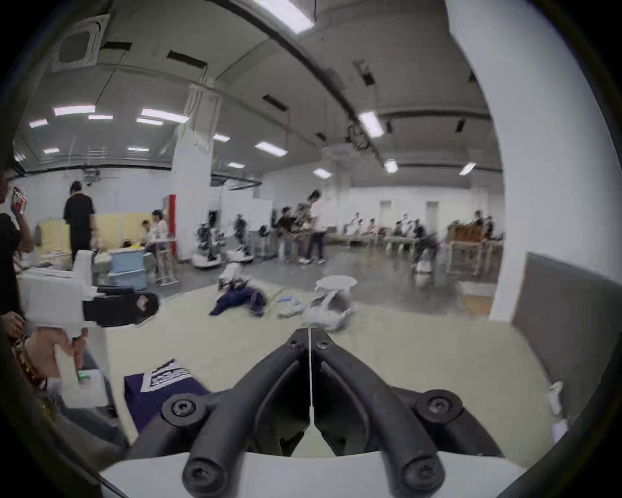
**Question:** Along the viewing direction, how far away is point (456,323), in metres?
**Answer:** 0.680m.

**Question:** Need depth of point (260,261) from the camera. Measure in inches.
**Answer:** 181.6in.

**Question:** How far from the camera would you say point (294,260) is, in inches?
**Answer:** 185.9in.

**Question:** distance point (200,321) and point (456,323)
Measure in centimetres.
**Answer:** 125.7cm.

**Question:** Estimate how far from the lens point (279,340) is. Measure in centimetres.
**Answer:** 65.9cm.

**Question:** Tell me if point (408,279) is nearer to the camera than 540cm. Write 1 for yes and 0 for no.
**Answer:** 1

